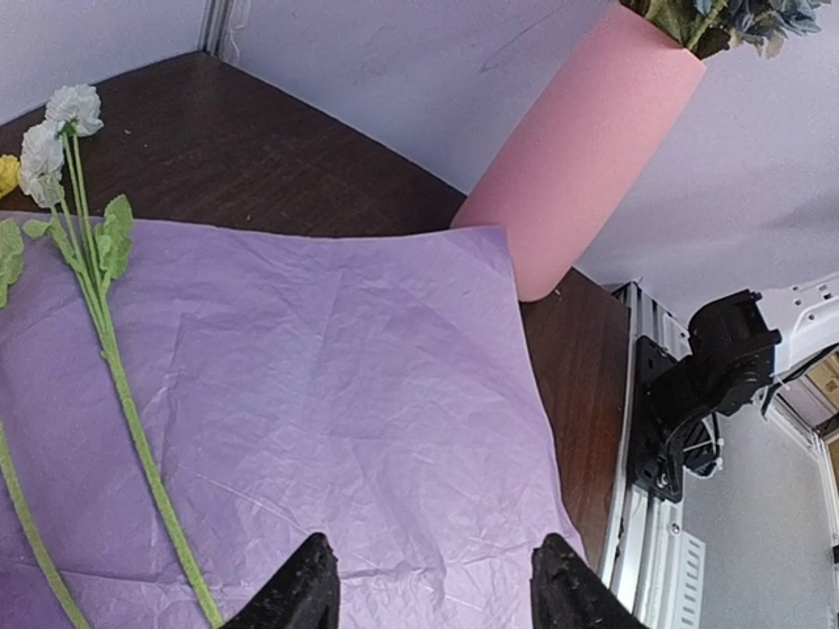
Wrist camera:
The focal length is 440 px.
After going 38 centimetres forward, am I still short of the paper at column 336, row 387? No.
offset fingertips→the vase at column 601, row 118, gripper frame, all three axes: Right 12 centimetres, up 11 centimetres, forward 25 centimetres.
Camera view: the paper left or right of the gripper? Left.
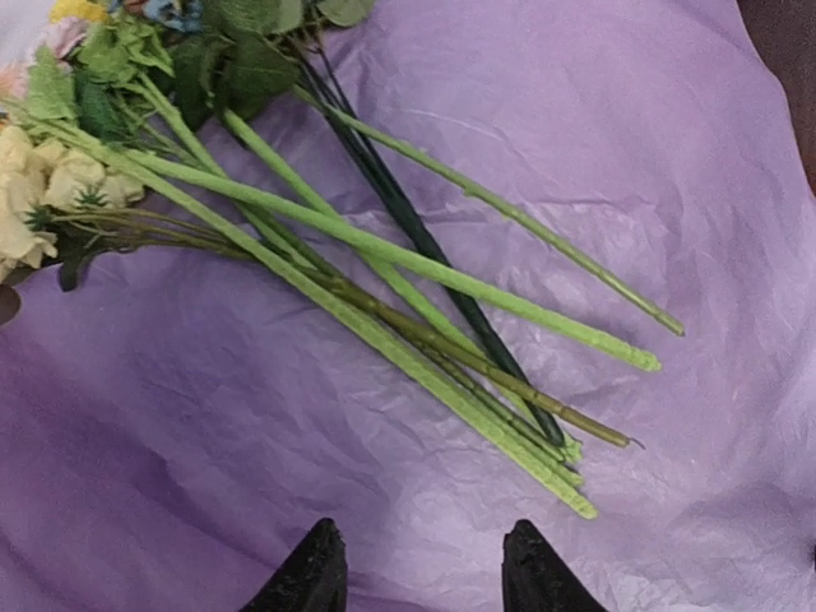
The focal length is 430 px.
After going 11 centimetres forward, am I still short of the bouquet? Yes.
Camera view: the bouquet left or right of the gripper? Left.
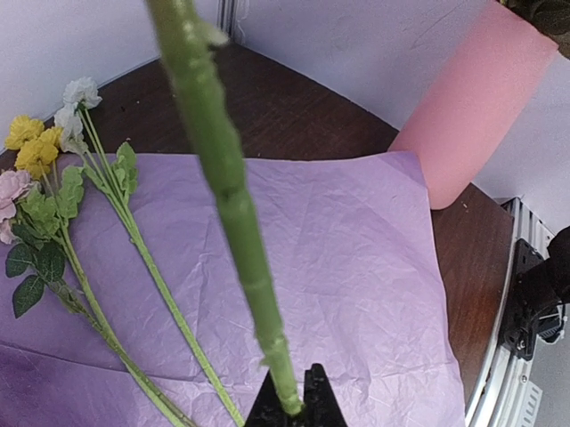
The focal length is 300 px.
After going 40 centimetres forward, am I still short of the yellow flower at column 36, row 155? No.
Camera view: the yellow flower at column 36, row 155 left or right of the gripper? Left.
